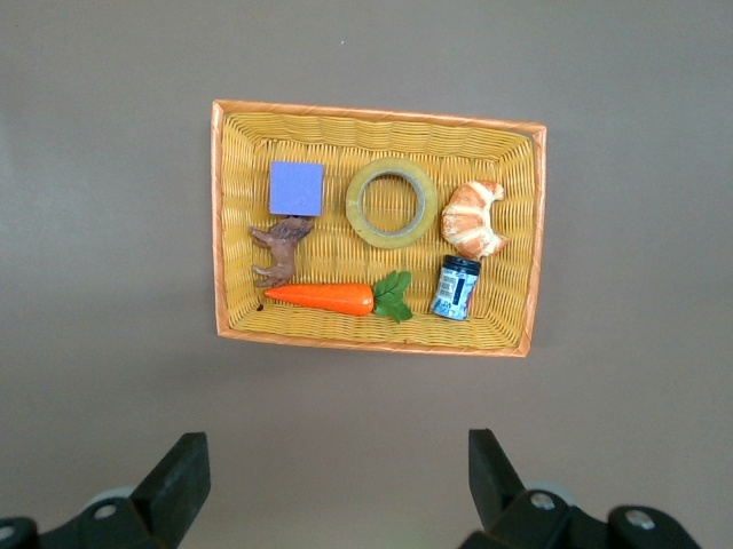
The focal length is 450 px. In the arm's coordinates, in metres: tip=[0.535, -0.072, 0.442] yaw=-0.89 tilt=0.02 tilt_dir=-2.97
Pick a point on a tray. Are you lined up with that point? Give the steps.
Tray: at (378, 112)
Going straight down, the gripper lands at: (361, 276)
Offset right in the picture ≈ 0.022 m
Offset up in the picture ≈ 0.197 m
Picture right, in the arm's axes = (cos(yaw), sin(yaw)) = (cos(-0.89), sin(-0.89)) = (0.629, -0.777)
Picture up, in the arm's axes = (-sin(yaw), cos(yaw)) = (0.777, 0.629)
Move = offset right · picture right + offset up · picture up = 0.022 · (0.629, -0.777) + 0.197 · (0.777, 0.629) = (0.167, 0.107) m
Target = tip + move = (0.535, -0.072) + (0.167, 0.107) = (0.702, 0.035) m
Length of the move = √(0.167² + 0.107²) = 0.198 m
Lined up (within 0.02 m)? 0.198 ≥ 0.02, so no
